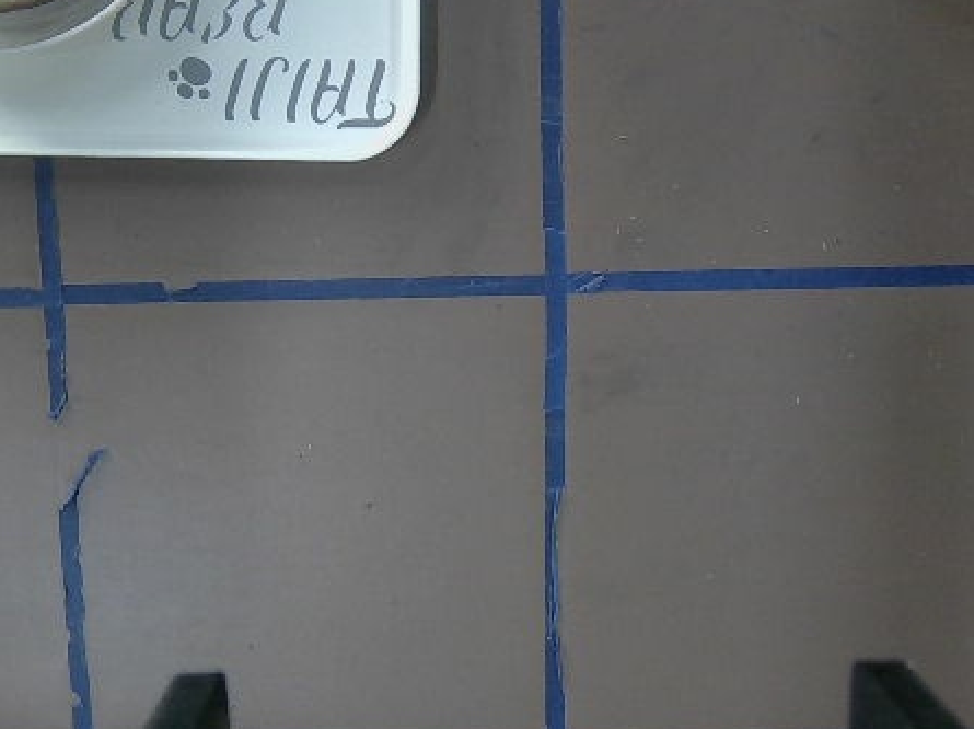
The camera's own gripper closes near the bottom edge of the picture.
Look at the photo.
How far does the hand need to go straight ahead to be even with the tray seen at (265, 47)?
About 0.333 metres.

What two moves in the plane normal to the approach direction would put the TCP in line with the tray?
Left: 0.103 metres, then up: 0.158 metres.

